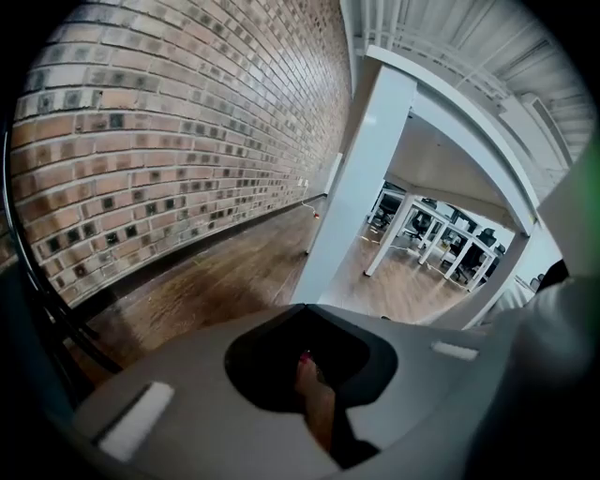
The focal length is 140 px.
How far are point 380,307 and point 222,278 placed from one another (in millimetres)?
930

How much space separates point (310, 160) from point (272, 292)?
1.734 metres

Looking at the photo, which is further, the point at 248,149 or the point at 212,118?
the point at 248,149

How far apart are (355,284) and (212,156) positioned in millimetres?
1130

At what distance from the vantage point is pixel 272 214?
142.7cm

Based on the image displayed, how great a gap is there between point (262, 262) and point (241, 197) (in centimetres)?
45.5

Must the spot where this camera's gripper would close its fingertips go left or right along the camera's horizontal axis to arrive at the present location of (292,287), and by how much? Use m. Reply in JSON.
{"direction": "left", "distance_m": 0.066}

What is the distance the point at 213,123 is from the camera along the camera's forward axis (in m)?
0.455

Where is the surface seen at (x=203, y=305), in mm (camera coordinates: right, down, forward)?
(-407, 291, 478)

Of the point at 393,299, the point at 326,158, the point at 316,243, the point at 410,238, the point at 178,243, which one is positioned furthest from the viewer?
the point at 410,238

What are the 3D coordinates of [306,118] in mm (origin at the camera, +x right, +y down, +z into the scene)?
(33, -1121, 1133)

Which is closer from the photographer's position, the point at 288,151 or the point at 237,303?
the point at 237,303

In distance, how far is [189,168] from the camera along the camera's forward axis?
469 mm

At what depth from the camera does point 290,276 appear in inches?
31.90

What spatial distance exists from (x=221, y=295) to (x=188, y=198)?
464 millimetres

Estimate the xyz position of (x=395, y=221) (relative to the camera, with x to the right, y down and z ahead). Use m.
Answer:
(0.642, -0.092, 0.878)

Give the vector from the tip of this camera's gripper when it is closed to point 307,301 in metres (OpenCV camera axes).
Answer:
(0.000, 0.076, 0.148)

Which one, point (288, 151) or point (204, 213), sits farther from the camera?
point (288, 151)

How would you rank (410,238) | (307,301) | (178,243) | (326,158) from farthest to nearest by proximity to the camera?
(410,238) > (326,158) > (178,243) > (307,301)

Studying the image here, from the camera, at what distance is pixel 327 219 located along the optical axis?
188mm

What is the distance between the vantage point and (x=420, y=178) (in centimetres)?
51.1

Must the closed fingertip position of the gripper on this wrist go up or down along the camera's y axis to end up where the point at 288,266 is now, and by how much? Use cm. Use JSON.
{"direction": "down", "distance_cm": 14.9}

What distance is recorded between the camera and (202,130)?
17.05 inches

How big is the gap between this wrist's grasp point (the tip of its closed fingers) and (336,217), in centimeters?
11.4

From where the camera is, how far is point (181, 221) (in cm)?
53.4

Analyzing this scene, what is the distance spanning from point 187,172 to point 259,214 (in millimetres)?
731

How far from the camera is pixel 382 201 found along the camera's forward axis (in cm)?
289.9
